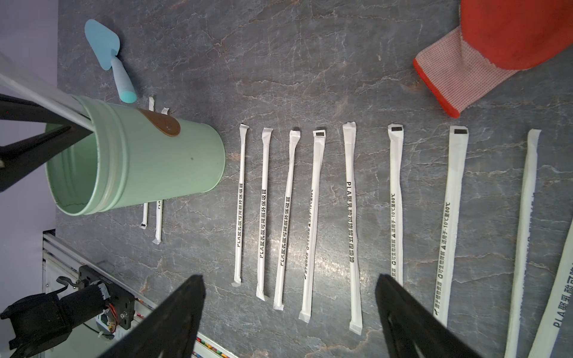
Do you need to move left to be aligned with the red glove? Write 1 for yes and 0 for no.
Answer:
0
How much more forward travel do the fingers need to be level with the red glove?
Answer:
5.7 inches
